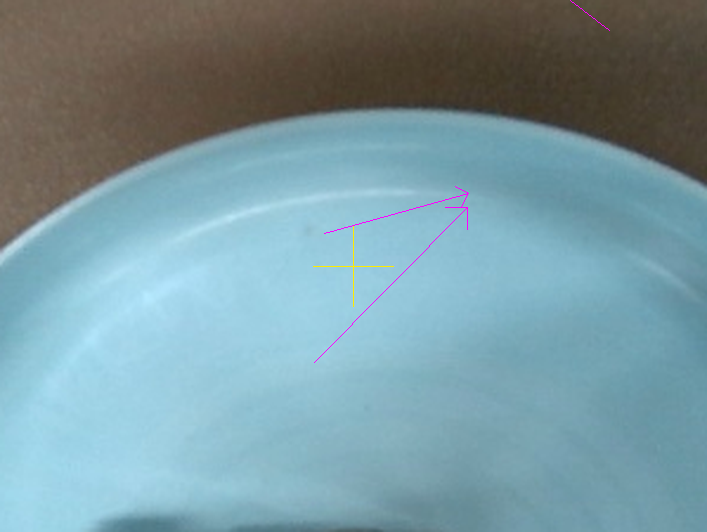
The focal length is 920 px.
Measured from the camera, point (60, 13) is 146 mm away.
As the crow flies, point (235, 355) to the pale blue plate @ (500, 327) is 43 mm.
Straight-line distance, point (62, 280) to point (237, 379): 31 mm.
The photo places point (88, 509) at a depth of 149 mm.
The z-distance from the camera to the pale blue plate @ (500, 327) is 147 mm.
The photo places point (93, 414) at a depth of 147 mm.
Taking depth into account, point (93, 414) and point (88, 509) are 17 mm apart.
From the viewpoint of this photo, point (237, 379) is 147 mm away.
